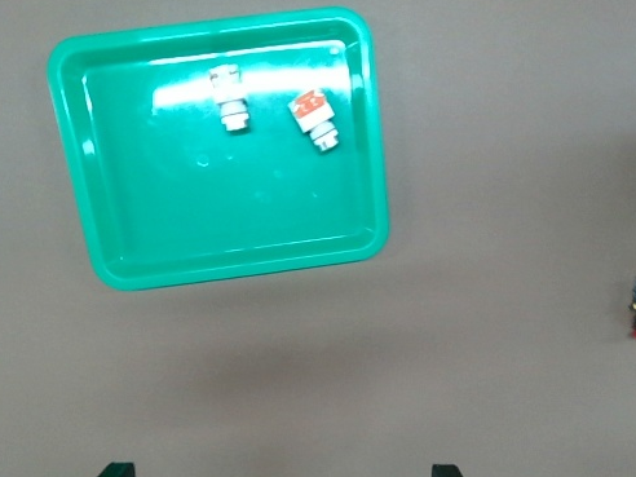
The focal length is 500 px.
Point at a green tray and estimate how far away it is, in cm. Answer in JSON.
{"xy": [211, 217], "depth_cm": 57.5}
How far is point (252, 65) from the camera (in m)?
0.539
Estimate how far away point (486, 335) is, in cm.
63.2
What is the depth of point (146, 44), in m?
0.512
